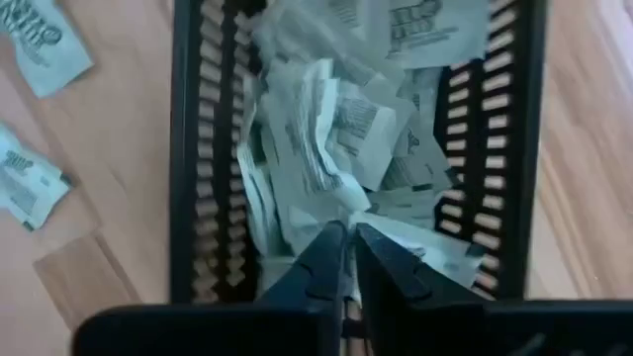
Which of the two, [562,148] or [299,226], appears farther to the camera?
[562,148]

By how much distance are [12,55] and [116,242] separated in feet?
0.34

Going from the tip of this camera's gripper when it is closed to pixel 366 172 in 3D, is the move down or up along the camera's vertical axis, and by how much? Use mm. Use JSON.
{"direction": "up", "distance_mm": 21}

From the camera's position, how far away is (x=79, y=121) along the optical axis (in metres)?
0.16

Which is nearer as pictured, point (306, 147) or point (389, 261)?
point (389, 261)

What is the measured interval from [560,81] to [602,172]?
47 millimetres

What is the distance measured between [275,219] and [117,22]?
0.13m

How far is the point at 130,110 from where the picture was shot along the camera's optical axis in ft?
0.52

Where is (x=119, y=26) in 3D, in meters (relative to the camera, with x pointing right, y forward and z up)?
(-0.099, 0.155, 0.074)

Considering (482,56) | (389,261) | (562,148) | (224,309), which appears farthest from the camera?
(562,148)

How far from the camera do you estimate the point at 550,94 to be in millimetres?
148

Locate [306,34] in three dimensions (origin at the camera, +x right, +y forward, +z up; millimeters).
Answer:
(-6, 122, 55)

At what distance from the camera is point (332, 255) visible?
0.08 meters

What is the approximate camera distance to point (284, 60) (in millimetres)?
126

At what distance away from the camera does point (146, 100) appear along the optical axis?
0.514 feet

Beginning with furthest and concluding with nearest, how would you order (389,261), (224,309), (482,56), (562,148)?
(562,148)
(482,56)
(389,261)
(224,309)

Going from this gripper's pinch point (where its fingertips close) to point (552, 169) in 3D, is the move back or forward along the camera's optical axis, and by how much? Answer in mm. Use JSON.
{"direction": "forward", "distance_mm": 41}

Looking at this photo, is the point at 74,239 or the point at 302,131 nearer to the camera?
the point at 302,131

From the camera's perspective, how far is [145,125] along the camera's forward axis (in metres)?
0.16

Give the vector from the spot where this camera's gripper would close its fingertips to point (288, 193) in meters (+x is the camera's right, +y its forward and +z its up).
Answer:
(-0.024, 0.016, 0.013)

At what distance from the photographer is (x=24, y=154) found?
0.519 feet

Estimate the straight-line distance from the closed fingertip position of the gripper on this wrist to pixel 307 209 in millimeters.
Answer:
23

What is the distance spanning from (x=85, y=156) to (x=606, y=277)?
0.26m

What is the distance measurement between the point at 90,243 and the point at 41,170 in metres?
0.04

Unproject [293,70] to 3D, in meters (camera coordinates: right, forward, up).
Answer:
(-0.011, 0.122, 0.041)

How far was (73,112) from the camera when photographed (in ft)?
0.52
